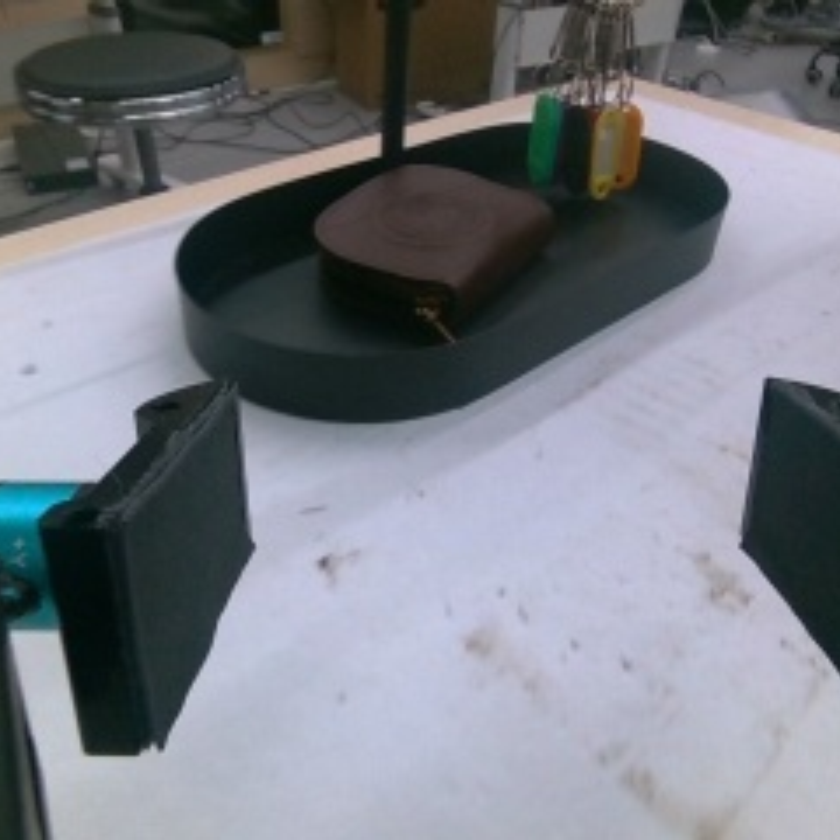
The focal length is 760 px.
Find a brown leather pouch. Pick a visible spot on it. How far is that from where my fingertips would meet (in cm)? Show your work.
Where the fingertips would meet: at (495, 470), depth: about 11.4 cm
Brown leather pouch: at (432, 236), depth: about 33.3 cm
Forward = object depth - fingertip depth = 33.3 - 11.4 = 21.9 cm
Right of the fingertips: about -0.9 cm
Down from the fingertips: about -8.8 cm
Distance = sqrt(forward^2 + right^2 + down^2) = sqrt(21.9^2 + (-0.9)^2 + (-8.8)^2) = 23.6 cm
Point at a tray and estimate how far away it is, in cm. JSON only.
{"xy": [320, 362], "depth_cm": 26.0}
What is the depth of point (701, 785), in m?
0.177
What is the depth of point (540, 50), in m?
2.210
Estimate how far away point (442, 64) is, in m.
2.498
